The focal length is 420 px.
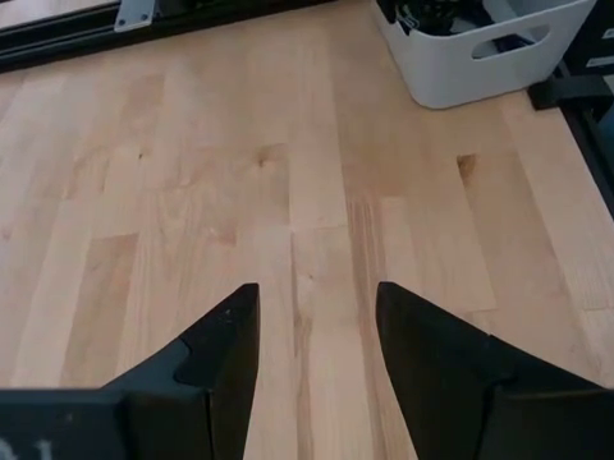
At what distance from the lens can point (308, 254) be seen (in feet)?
1.08

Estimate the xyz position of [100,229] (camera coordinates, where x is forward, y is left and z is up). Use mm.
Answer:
(376, 194, 1)

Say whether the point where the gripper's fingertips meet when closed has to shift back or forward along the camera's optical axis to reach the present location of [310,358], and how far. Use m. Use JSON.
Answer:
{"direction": "forward", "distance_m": 0.179}

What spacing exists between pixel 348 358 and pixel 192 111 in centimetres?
30.0

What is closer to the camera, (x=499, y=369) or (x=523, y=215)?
(x=499, y=369)

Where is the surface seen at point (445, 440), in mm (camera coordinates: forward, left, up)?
(73, -24, -36)

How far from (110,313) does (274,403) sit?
6.19 inches

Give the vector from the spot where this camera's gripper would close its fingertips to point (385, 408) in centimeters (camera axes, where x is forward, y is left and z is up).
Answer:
(15.6, -4.7, -9.4)

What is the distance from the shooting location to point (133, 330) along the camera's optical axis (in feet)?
1.05

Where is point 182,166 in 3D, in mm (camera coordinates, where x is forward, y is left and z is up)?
(398, 122, 62)

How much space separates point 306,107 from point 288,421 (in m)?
0.28

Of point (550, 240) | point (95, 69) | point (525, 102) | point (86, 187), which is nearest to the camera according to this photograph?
point (550, 240)

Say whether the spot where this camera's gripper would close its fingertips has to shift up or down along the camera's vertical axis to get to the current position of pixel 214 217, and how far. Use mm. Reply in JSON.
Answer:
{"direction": "up", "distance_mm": 31}

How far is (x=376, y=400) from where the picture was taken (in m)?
0.27

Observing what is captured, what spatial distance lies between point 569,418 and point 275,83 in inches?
16.90

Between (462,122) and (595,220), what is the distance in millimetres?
128

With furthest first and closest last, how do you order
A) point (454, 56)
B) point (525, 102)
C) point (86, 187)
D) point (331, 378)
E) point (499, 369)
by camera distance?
1. point (86, 187)
2. point (525, 102)
3. point (454, 56)
4. point (331, 378)
5. point (499, 369)

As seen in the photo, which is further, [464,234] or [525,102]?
[525,102]

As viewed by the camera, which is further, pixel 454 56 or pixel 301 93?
pixel 301 93

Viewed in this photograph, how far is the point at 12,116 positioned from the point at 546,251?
0.58 m

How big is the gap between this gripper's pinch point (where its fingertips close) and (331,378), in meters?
0.19

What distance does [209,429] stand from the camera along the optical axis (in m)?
0.06

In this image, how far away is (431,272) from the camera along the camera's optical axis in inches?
12.04

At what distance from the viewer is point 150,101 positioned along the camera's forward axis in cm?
45.4

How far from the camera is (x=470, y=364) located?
66 mm

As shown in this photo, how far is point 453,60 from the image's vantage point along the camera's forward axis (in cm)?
33.4

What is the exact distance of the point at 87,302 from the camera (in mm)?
339
